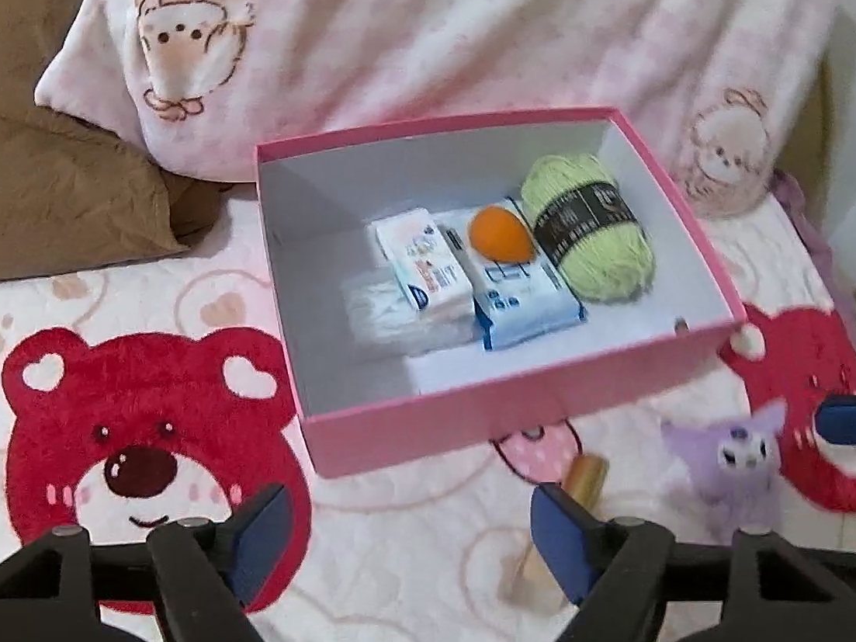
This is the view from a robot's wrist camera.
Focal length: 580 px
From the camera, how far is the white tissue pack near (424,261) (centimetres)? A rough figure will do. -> 40
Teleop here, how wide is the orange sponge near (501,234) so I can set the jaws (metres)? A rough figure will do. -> 0.05
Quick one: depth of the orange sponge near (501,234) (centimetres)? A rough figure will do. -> 42
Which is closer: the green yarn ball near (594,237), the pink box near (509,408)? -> pink box
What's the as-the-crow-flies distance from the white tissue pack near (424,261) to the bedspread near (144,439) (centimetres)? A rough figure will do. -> 23
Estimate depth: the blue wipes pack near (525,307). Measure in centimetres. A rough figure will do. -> 42
